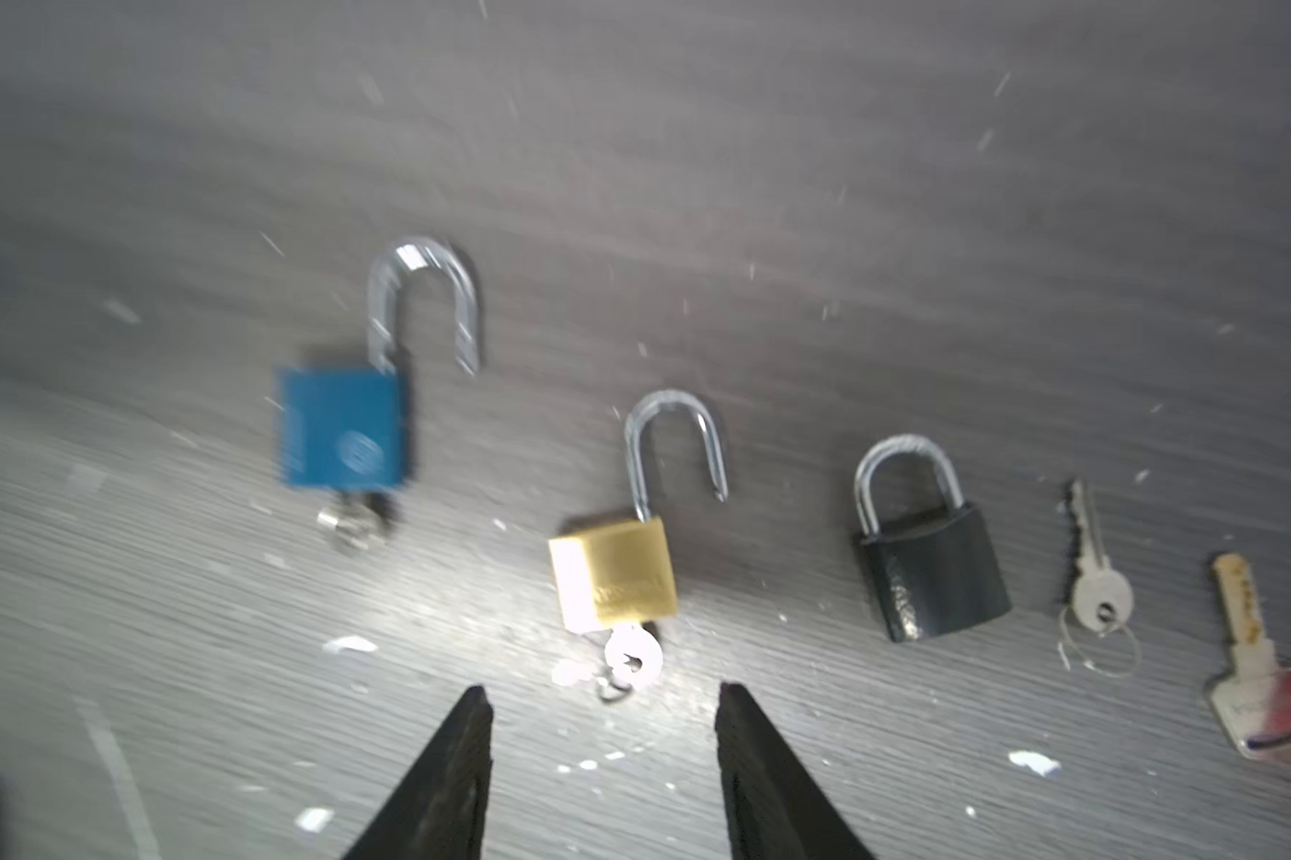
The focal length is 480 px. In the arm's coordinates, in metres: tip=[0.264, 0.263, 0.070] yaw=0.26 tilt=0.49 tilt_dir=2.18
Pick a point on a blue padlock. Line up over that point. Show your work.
Blue padlock: at (343, 404)
Where the gripper would land: (630, 617)
Gap right in the image ≈ -0.086 m
Gap up in the image ≈ 0.059 m
Image right, in the arm's axes = (cos(yaw), sin(yaw)) = (cos(0.26), sin(0.26)) = (0.966, 0.257)
Image up, in the arm's axes = (-sin(yaw), cos(yaw)) = (-0.257, 0.966)
Move = gap right × image right + gap up × image up = -0.086 × (0.966, 0.257) + 0.059 × (-0.257, 0.966) = (-0.098, 0.035) m
Target = tip + move = (0.264, 0.263) + (-0.098, 0.035) = (0.166, 0.298) m
Length of the move = √((-0.098)² + 0.035²) = 0.104 m
Already lined up (within 0.02 m)? 0.104 ≥ 0.02, so no
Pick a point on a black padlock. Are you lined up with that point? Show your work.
Black padlock: at (932, 568)
Where the gripper would land: (630, 617)
Gap right in the image ≈ 0.082 m
Gap up in the image ≈ 0.016 m
Image right, in the arm's axes = (cos(yaw), sin(yaw)) = (cos(0.26), sin(0.26)) = (0.966, 0.257)
Image up, in the arm's axes = (-sin(yaw), cos(yaw)) = (-0.257, 0.966)
Move = gap right × image right + gap up × image up = 0.082 × (0.966, 0.257) + 0.016 × (-0.257, 0.966) = (0.075, 0.037) m
Target = tip + move = (0.264, 0.263) + (0.075, 0.037) = (0.339, 0.300) m
Length of the move = √(0.075² + 0.037²) = 0.084 m
Lined up (within 0.02 m)? 0.084 ≥ 0.02, so no
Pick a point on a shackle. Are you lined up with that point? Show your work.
Shackle: at (668, 398)
Where the gripper would land: (630, 617)
Gap right in the image ≈ 0.011 m
Gap up in the image ≈ 0.060 m
Image right, in the arm's axes = (cos(yaw), sin(yaw)) = (cos(0.26), sin(0.26)) = (0.966, 0.257)
Image up, in the arm's axes = (-sin(yaw), cos(yaw)) = (-0.257, 0.966)
Move = gap right × image right + gap up × image up = 0.011 × (0.966, 0.257) + 0.060 × (-0.257, 0.966) = (-0.005, 0.061) m
Target = tip + move = (0.264, 0.263) + (-0.005, 0.061) = (0.259, 0.324) m
Length of the move = √((-0.005)² + 0.061²) = 0.061 m
Lined up (within 0.02 m)? 0.061 ≥ 0.02, so no
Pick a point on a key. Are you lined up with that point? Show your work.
Key: at (1104, 598)
Where the gripper would land: (630, 617)
Gap right in the image ≈ 0.131 m
Gap up in the image ≈ 0.007 m
Image right, in the arm's axes = (cos(yaw), sin(yaw)) = (cos(0.26), sin(0.26)) = (0.966, 0.257)
Image up, in the arm's axes = (-sin(yaw), cos(yaw)) = (-0.257, 0.966)
Move = gap right × image right + gap up × image up = 0.131 × (0.966, 0.257) + 0.007 × (-0.257, 0.966) = (0.125, 0.040) m
Target = tip + move = (0.264, 0.263) + (0.125, 0.040) = (0.389, 0.303) m
Length of the move = √(0.125² + 0.040²) = 0.131 m
Lined up (within 0.02 m)? 0.131 ≥ 0.02, so no
